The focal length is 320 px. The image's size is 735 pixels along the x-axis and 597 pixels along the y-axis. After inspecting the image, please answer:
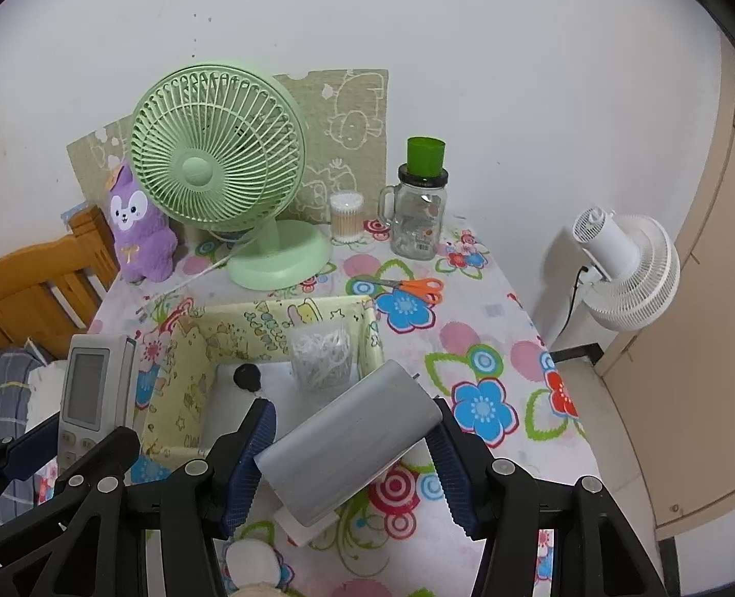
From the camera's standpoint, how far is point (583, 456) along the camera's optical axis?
0.265 meters

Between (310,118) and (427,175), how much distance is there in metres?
0.217

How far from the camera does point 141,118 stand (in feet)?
0.756

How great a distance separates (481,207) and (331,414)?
0.628 m

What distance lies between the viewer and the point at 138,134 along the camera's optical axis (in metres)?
0.243

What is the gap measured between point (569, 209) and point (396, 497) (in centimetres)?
73.4

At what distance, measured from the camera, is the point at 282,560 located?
0.661 feet

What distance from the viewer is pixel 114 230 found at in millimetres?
409

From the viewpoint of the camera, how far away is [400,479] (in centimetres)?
26.3

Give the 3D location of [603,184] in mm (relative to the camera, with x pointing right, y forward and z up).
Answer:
(596, 595, 300)

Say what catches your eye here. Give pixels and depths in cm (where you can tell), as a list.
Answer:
- storage box (270,328): 30.8 cm
- glass mug (419,215)
- power bank (352,441): 8.5 cm
- table (496,333): 39.5 cm
- plush toy (139,230): 41.3 cm
- floor fan (624,271)

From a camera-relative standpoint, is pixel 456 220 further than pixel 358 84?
Yes

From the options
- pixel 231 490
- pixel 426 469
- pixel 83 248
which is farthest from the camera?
pixel 83 248

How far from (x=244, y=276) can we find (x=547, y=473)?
0.482 metres

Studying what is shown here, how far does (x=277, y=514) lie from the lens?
0.216 m

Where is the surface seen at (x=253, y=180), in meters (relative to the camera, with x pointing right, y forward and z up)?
(-0.115, 0.295, 0.123)

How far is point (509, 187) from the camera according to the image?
591 mm
